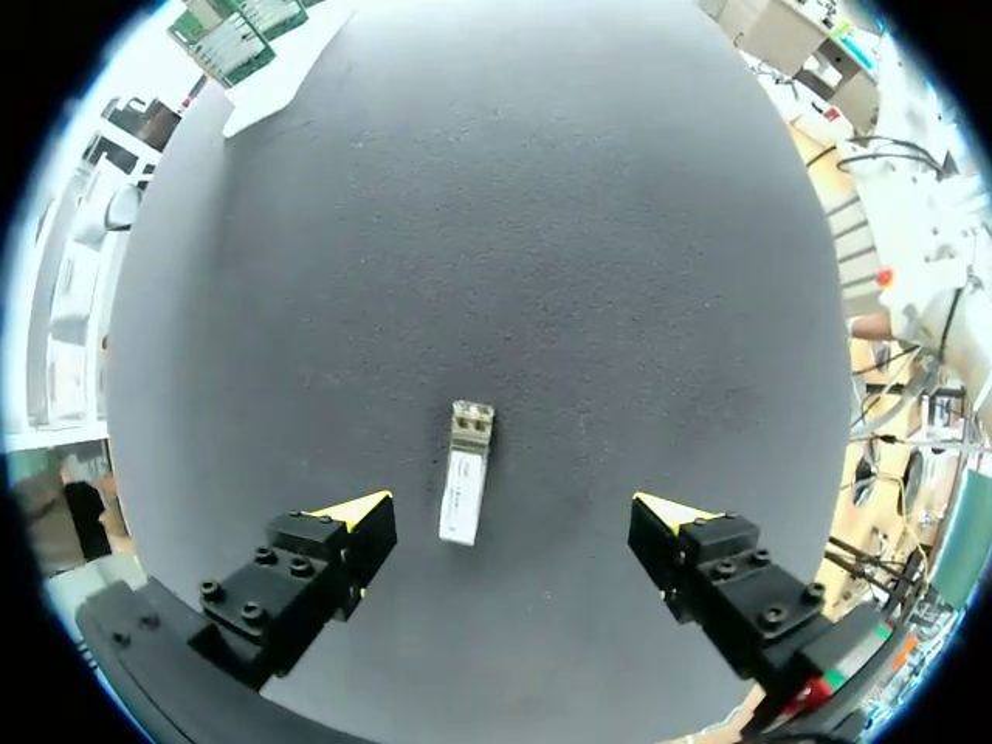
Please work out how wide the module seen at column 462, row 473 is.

I'd say 14mm.

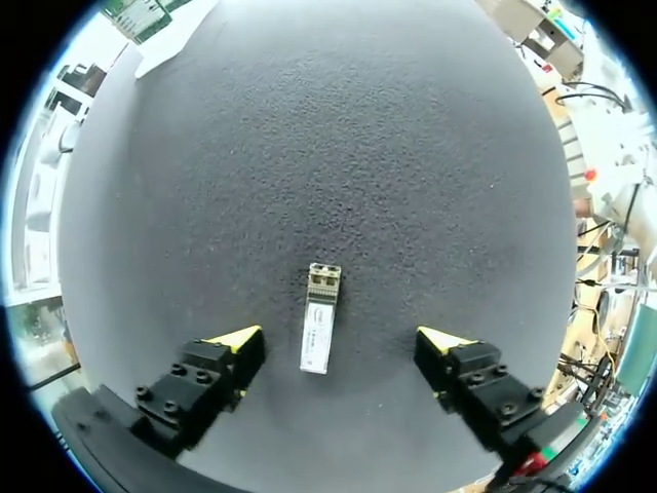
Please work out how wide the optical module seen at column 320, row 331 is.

I'd say 13mm.

